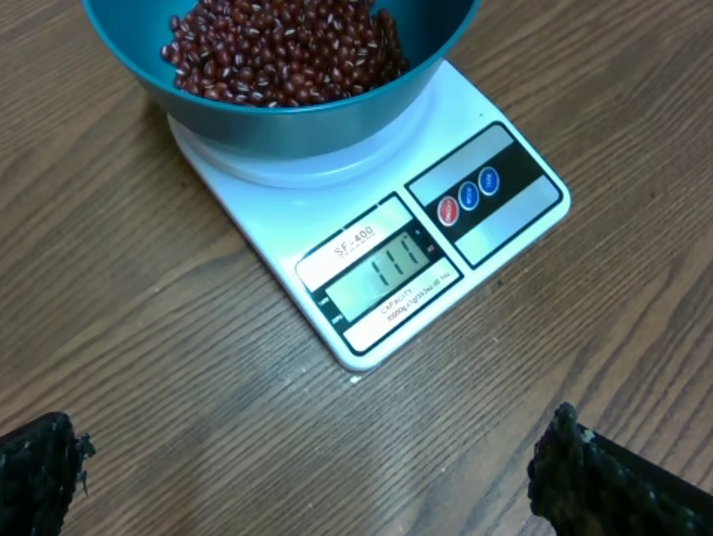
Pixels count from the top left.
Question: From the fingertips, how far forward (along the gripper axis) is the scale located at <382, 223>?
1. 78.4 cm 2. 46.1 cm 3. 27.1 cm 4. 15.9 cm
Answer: 4

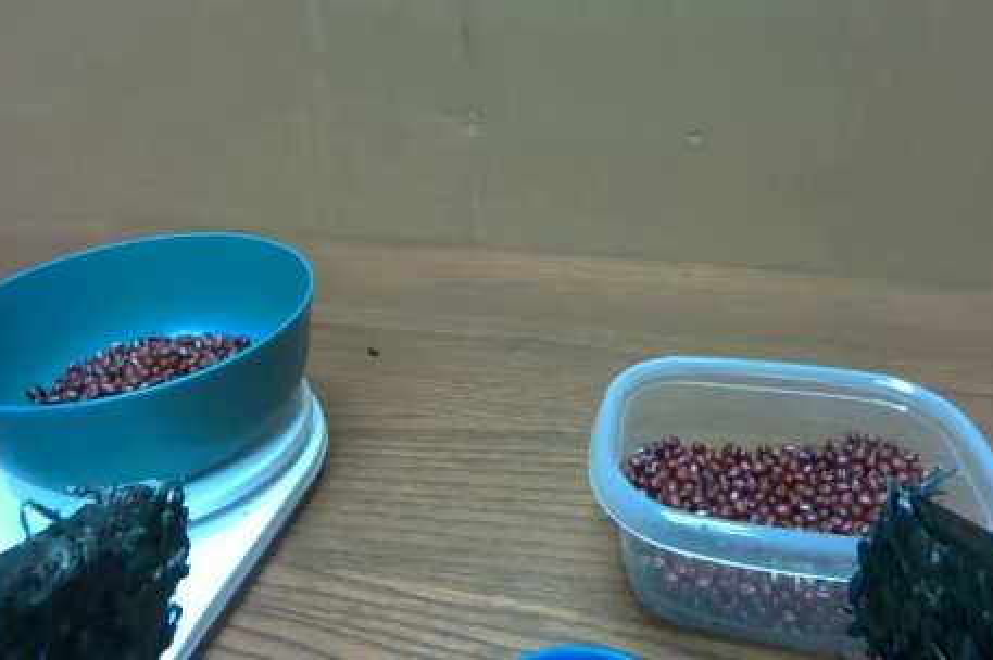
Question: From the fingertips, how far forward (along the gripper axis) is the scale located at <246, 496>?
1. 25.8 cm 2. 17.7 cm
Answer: 2

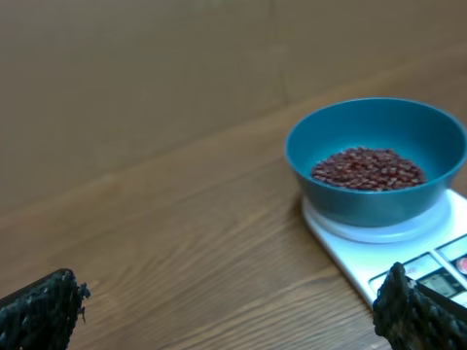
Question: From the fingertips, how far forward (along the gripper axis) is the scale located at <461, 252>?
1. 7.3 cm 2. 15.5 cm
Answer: 2

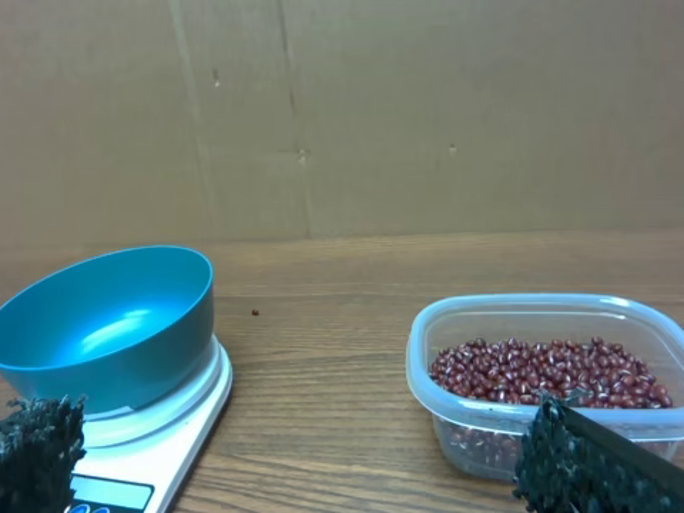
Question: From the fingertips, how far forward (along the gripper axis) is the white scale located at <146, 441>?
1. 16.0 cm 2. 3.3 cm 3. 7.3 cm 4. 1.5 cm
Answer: 1

